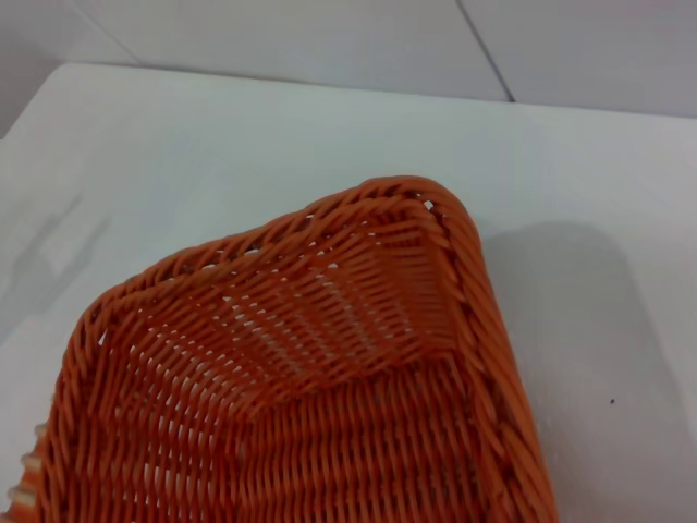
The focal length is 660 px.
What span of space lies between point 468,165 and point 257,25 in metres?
0.180

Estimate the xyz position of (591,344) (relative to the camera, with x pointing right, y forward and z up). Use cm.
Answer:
(10.3, 28.9, -3.6)

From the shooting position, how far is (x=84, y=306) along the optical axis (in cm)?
47.7

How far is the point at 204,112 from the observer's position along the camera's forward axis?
1.740 ft

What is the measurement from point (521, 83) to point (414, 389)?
0.173 m

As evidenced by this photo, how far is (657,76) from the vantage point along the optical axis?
0.304m

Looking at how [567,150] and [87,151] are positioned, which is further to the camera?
[87,151]

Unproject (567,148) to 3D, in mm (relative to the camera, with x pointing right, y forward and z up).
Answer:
(109, 342, 59)

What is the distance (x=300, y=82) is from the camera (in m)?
0.486

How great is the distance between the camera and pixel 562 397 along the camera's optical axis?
284 millimetres

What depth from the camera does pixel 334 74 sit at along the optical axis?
44.8 centimetres

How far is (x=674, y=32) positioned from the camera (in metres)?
0.274

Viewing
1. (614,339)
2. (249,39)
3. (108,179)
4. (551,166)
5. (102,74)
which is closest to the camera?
(614,339)

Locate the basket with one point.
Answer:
(328,328)

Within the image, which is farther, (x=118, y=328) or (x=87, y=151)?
(x=87, y=151)

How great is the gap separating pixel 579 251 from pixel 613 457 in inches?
3.76

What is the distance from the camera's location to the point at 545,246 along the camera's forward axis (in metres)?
0.319

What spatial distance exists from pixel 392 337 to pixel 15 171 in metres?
0.489
